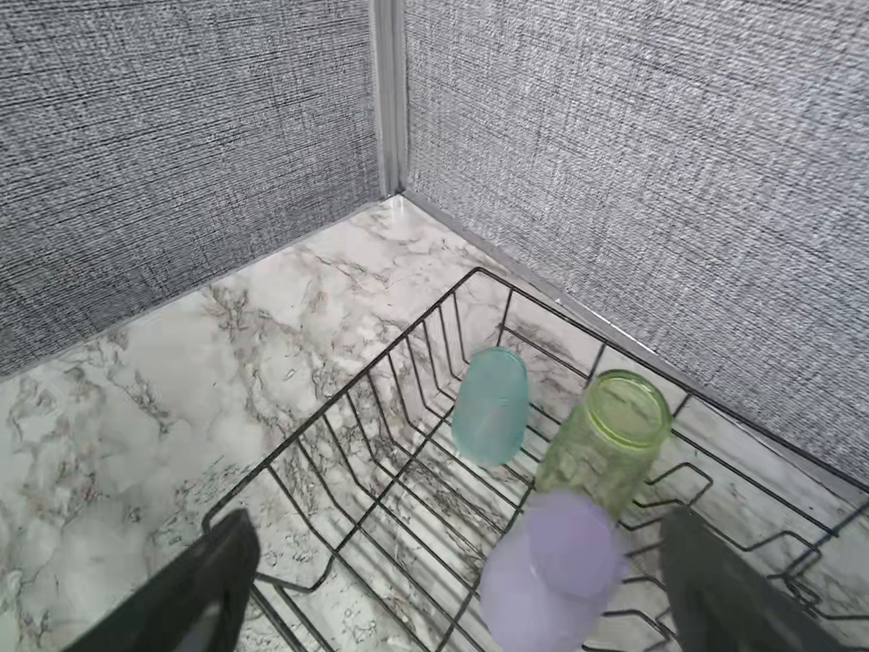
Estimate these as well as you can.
1. Estimate the straight-line distance from the gripper tips to the lilac cup at x=551, y=575. Roughly is fine. Reply in plain English.
Close to 7 in.
